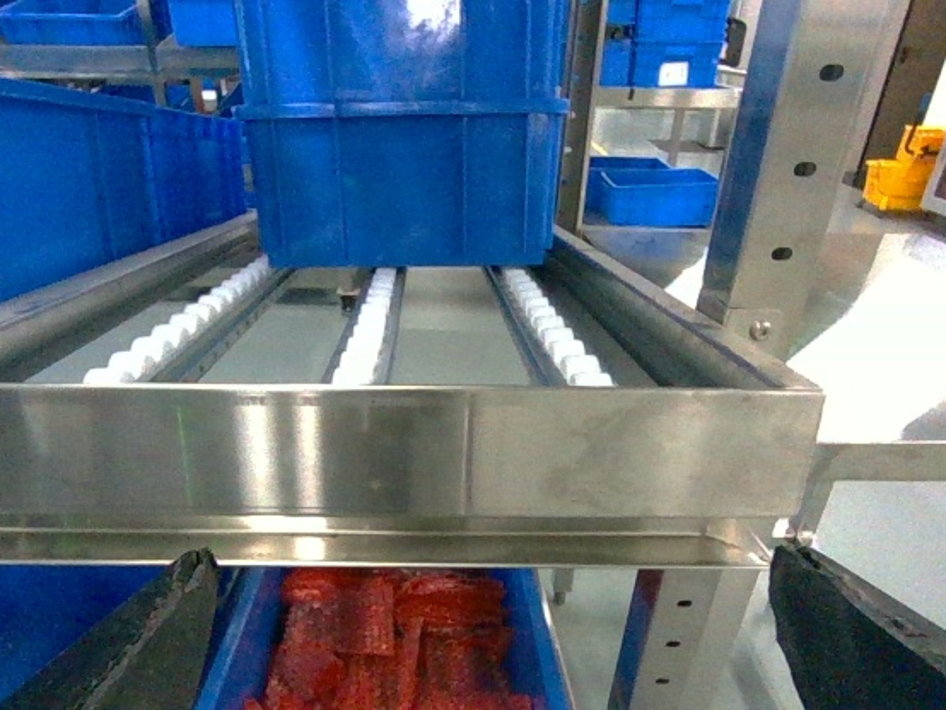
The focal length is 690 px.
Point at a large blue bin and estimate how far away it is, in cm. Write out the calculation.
Location: (403, 120)
Edges: (248, 133), (559, 133)
Size in pixels = 559 - 248 = 311 px
Real size ≈ 32.4 cm
Depth = focal length · real size / size in pixels = 690 · 32.4 / 311 = 71.9 cm
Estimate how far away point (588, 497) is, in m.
0.330
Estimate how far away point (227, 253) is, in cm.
88.1
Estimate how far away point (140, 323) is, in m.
0.622
